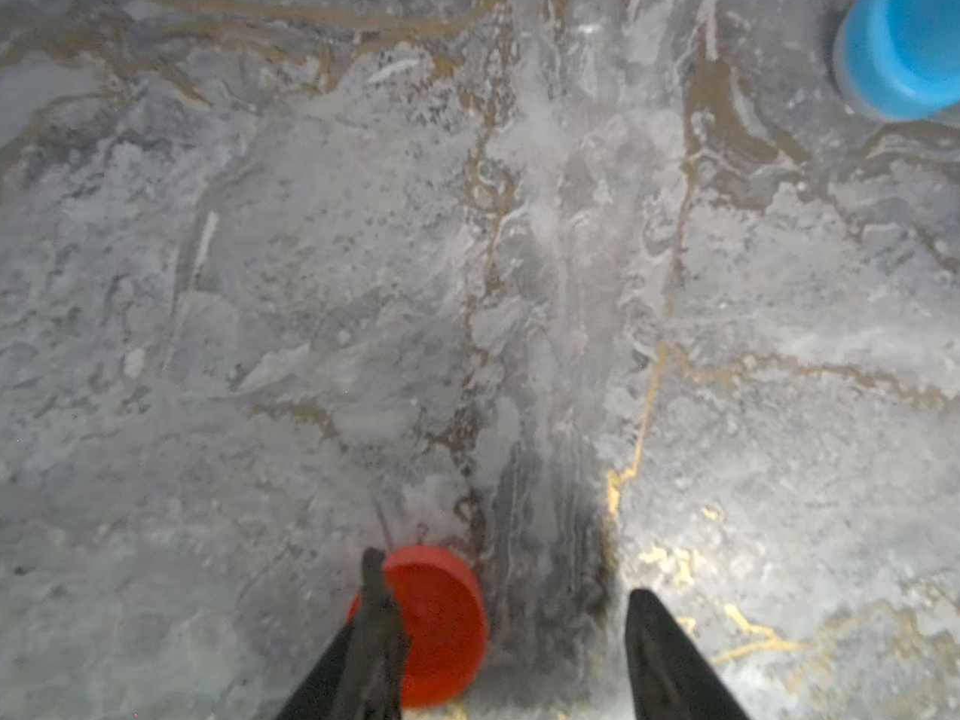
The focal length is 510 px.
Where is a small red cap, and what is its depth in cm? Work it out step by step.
Pixel: (437, 623)
Edges: (403, 629), (486, 617)
Span in pixels = √((486 - 403)² + (629 - 617)²) = 84 px
Real span ≈ 1.6 cm
Depth = focal length × real span / span in pixels = 510 × 1.6 / 84 = 9.7 cm
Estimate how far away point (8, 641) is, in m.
0.097
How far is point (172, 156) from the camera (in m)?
0.095
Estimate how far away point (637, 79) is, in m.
0.099
